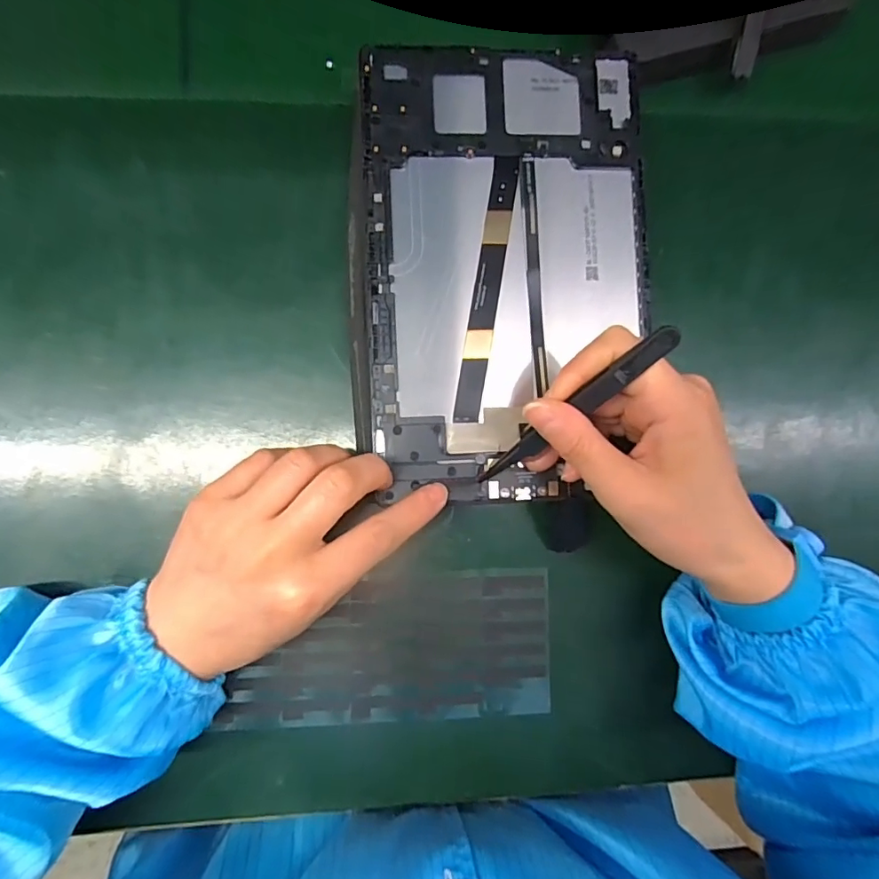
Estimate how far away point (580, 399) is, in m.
0.223
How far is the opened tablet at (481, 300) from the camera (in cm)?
27.4
